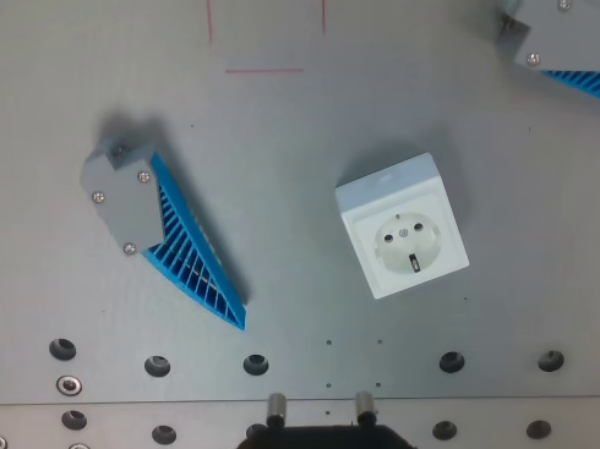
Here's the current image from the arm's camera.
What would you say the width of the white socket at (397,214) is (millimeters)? About 59 mm.
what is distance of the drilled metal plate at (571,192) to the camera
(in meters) About 0.47 m.
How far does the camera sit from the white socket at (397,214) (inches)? About 17 in.
